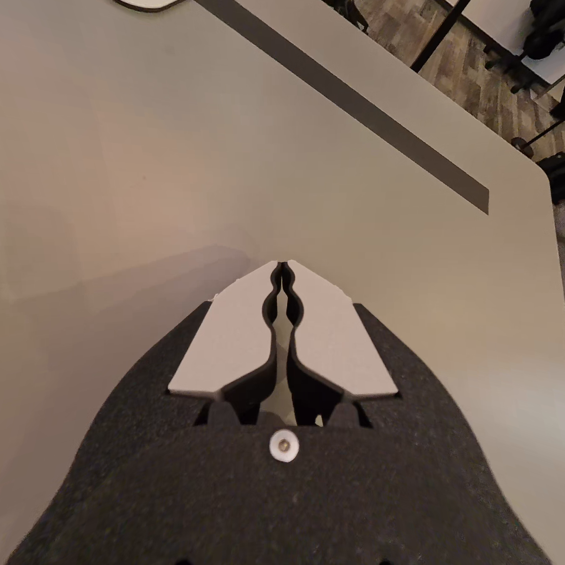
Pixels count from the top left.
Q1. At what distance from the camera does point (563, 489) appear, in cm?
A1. I'd estimate 18.4 centimeters.

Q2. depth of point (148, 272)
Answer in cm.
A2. Roughly 14.3 centimeters.

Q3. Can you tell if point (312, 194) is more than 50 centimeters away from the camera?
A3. no

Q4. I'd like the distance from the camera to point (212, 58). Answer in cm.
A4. About 22.3 centimeters.

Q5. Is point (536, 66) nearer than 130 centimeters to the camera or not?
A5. no

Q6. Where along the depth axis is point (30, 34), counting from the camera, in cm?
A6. Approximately 17.0 centimeters.

